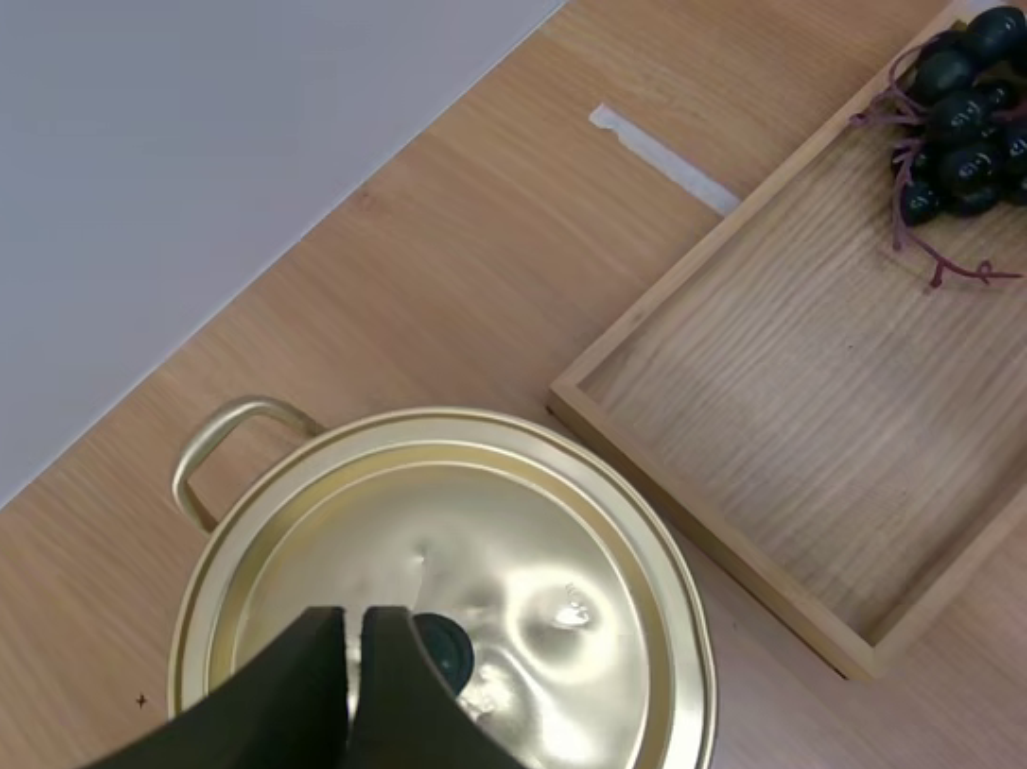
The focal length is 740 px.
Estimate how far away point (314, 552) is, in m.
0.248
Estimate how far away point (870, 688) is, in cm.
27.7
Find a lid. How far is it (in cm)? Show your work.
Pixel: (469, 518)
Edge pixels: (219, 524), (714, 689)
Apparent size = √((714 − 219)² + (689 − 524)²) = 522 px
Actual size ≈ 16.5 cm
Distance = focal length × actual size / apparent size = 740 × 16.5 / 522 = 23.4 cm
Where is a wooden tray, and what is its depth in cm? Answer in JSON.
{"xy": [819, 410], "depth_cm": 29.9}
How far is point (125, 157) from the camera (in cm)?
25.9
